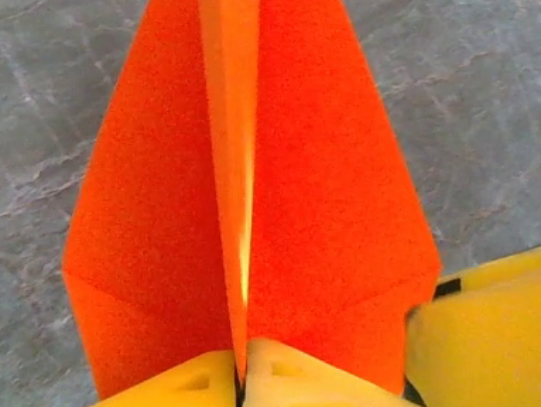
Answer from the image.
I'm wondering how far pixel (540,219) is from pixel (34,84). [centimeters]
19.6 centimeters
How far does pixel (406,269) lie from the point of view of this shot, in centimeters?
11.6 centimeters
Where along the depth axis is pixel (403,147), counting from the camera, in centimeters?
20.1 centimeters
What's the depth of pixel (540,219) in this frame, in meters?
0.230 meters
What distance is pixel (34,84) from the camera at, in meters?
0.143 meters
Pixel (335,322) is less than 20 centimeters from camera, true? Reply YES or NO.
YES
